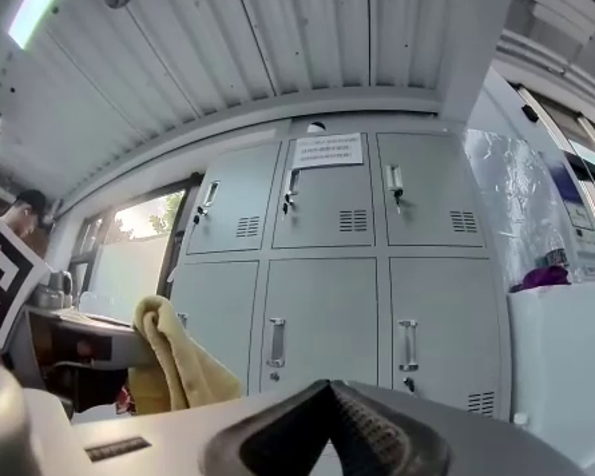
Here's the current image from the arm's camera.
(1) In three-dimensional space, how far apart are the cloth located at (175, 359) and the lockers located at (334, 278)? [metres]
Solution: 0.368 m
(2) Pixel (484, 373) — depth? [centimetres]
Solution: 25.3 cm
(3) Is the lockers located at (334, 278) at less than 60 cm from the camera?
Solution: yep
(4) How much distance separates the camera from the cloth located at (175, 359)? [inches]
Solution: 4.8 in
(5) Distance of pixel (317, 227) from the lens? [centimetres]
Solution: 51.7 cm
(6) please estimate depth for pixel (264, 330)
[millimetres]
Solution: 434 mm
